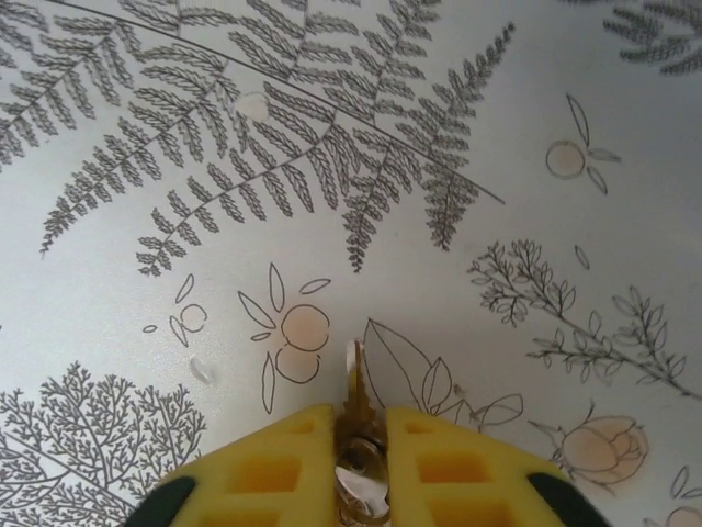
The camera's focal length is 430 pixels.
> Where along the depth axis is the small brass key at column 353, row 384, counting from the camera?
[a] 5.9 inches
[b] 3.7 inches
[b] 3.7 inches
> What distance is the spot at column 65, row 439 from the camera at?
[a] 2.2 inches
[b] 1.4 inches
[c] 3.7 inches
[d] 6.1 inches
[c] 3.7 inches
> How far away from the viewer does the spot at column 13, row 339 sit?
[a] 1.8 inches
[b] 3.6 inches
[b] 3.6 inches
